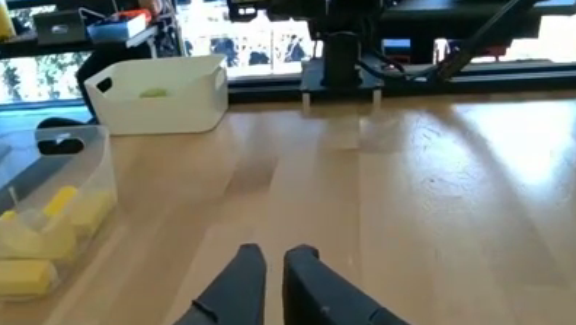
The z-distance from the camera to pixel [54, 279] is 37.3 cm.
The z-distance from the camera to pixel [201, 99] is 67.1 cm.
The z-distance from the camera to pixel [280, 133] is 66.7 cm.
